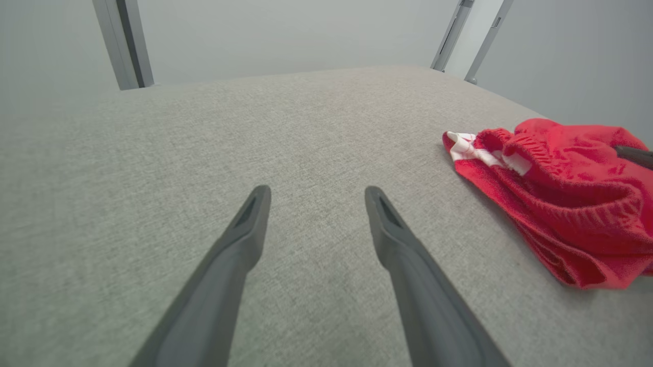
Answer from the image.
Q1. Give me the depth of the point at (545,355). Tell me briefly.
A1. 11.5 centimetres from the camera.

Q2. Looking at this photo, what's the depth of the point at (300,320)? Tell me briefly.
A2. The camera is 10.4 centimetres from the point at (300,320).

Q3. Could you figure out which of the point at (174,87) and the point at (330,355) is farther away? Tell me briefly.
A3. Looks like the point at (174,87).

